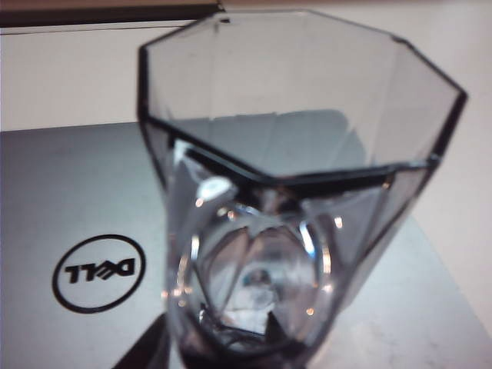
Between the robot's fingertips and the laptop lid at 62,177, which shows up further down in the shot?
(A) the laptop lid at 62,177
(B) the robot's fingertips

B

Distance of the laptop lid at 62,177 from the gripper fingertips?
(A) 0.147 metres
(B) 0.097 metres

A

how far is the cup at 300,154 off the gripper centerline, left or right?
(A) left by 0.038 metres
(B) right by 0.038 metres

B

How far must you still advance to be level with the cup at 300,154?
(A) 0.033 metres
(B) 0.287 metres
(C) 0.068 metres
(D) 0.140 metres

D

